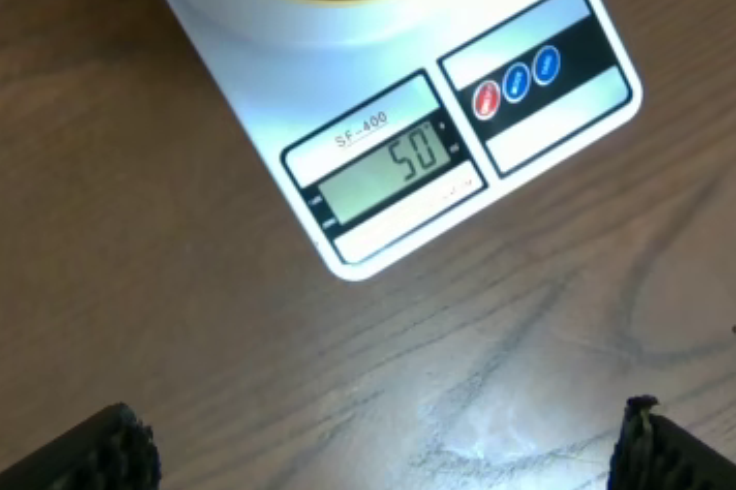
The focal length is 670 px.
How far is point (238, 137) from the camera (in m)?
0.284
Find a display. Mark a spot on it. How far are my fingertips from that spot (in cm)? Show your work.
Where the fingertips would meet: pixel (382, 453), depth ≈ 9.5 cm
Display: pixel (410, 156), depth ≈ 27.1 cm
Forward = object depth − fingertip depth = 27.1 − 9.5 = 17.6 cm
Right of the fingertips ≈ 0.9 cm
Down from the fingertips ≈ -5.8 cm
Distance = √(forward² + right² + down²) = √(17.6² + 0.9² + (-5.8)²) = 18.6 cm
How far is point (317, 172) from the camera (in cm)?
26.6
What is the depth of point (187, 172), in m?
0.282
